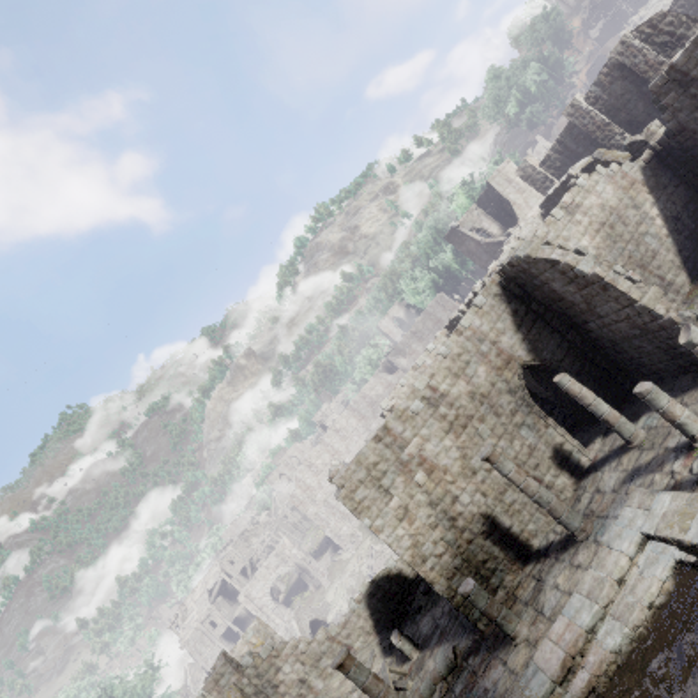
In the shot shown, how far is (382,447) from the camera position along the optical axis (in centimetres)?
2057

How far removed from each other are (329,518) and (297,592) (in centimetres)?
984

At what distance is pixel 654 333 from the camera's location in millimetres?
17346

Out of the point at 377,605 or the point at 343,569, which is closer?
the point at 377,605

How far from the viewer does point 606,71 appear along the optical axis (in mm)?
29099

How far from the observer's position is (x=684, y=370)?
58.8ft

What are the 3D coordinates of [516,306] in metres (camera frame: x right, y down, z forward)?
(6.74, -1.74, 21.70)

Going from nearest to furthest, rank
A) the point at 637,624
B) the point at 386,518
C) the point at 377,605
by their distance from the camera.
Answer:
the point at 637,624 → the point at 386,518 → the point at 377,605

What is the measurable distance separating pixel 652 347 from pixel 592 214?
23.4 ft

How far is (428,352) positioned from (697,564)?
63.5ft

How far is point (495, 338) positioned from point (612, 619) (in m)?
10.1

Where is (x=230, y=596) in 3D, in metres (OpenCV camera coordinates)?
(-14.13, 30.47, 78.31)

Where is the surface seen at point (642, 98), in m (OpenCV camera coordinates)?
(16.75, -14.27, 28.92)

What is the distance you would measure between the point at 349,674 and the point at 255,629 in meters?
23.1

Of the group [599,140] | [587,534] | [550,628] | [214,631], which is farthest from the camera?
[214,631]

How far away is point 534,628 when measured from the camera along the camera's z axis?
16.8 m

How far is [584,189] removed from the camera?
22686 millimetres

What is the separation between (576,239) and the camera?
876 inches

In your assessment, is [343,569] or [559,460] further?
[343,569]

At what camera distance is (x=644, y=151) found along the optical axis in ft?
76.3

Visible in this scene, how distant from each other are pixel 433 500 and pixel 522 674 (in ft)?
19.1

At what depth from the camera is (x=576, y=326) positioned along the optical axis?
2069 centimetres

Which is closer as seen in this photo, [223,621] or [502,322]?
[502,322]
